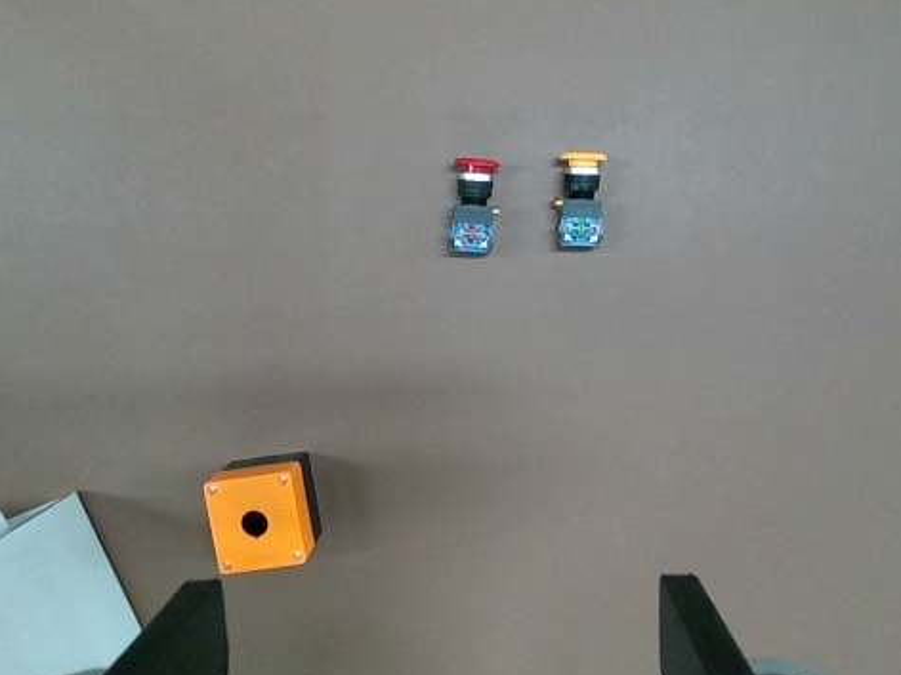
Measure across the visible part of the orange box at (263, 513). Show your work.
Real size ≈ 8.4 cm
Endpoints: (211, 522), (316, 504)
Size in the image = √((316 - 211)² + (522 - 504)²) = 107 px
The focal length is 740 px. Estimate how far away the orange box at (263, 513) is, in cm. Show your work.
Depth = focal length · real size / size in the image = 740 · 8.4 / 107 = 58.1 cm
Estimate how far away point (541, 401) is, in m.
0.646
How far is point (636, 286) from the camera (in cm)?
63.5
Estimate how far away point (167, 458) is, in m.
0.650
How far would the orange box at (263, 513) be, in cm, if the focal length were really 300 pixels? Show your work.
Depth = focal length · real size / size in the image = 300 · 8.4 / 107 = 23.6 cm
